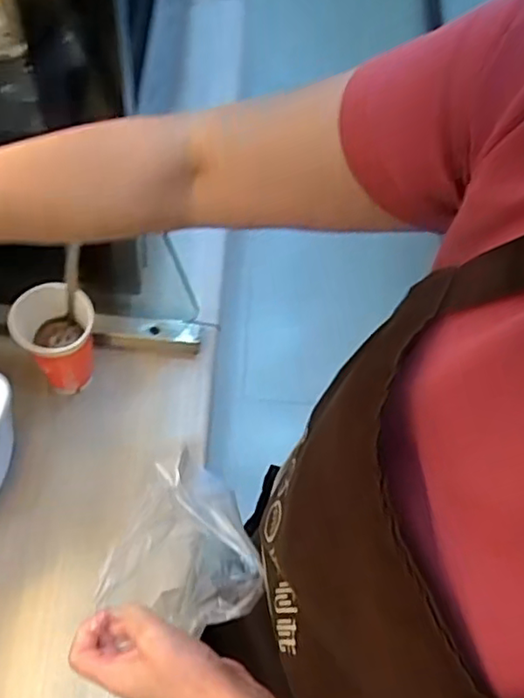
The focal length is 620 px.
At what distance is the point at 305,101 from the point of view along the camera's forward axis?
37.6 cm

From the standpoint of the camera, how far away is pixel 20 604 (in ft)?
1.801

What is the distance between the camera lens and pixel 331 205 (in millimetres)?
390

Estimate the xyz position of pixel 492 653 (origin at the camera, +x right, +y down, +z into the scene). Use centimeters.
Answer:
(8.0, 10.6, 21.6)

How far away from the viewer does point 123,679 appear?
37.8cm

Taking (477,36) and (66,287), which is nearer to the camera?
(477,36)

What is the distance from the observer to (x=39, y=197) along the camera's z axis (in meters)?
0.385

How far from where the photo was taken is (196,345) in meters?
0.705

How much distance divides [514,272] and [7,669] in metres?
0.524

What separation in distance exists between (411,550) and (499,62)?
19.7 centimetres

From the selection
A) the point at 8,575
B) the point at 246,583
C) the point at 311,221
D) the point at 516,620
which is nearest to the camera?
the point at 516,620

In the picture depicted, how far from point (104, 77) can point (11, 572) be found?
517mm

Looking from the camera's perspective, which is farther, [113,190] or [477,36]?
[113,190]

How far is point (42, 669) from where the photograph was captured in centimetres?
52.3

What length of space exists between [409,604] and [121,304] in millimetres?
529

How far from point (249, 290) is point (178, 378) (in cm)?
74.0

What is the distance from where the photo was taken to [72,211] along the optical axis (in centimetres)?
40.1

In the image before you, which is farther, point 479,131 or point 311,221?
point 311,221

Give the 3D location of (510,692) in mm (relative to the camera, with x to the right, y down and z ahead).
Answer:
(86, 120, 214)

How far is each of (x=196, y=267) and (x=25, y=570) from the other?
1.232ft

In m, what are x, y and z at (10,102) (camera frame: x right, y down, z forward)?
(-0.206, -0.198, 0.514)

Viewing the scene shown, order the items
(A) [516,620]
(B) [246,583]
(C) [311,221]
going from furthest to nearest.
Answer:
(B) [246,583] → (C) [311,221] → (A) [516,620]

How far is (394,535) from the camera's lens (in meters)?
0.249
